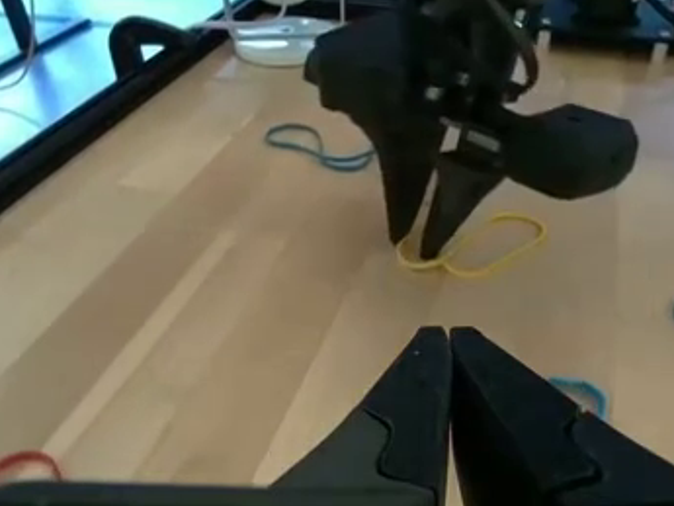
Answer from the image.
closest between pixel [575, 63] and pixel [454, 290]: Pixel [454, 290]
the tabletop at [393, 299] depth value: 34.2 cm
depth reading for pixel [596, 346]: 30.9 cm
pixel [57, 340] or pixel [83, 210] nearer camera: Pixel [57, 340]
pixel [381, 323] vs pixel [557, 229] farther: Pixel [557, 229]
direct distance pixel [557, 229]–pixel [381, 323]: 13.5 cm
